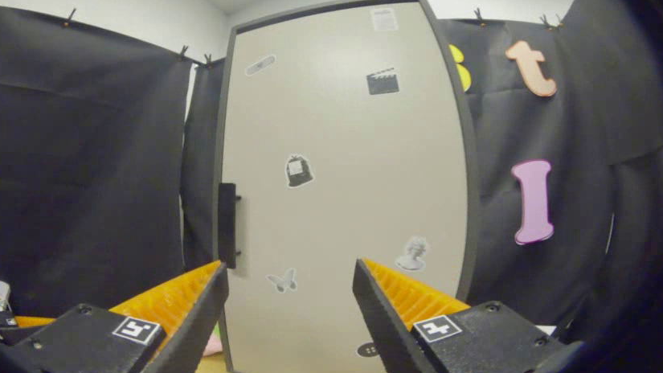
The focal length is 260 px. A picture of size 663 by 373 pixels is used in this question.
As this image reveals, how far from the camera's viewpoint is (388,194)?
0.34m

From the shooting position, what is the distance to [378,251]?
0.34 metres

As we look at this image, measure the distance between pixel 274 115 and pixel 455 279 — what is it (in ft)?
1.28

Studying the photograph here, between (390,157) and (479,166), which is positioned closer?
(390,157)

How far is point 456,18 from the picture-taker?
34.00 inches

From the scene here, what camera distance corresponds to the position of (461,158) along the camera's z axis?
0.31 m

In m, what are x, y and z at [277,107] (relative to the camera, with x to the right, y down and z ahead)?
(-0.086, -0.148, 0.401)

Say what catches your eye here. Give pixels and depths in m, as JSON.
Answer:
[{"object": "closed door", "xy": [349, 190], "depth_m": 0.356}, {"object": "handle", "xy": [227, 225], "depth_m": 0.403}]

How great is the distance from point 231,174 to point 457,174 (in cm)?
35.5

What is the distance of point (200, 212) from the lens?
1033 millimetres

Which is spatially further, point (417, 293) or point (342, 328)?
point (342, 328)

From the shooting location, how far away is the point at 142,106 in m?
0.84

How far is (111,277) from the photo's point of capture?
0.69 metres

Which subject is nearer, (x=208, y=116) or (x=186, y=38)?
(x=208, y=116)

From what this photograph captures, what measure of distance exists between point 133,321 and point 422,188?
33.0 centimetres

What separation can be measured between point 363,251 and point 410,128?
19.8 cm

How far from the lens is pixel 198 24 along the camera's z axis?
1.38 m

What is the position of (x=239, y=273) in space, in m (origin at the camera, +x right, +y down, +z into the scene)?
(-0.150, 0.174, 0.402)
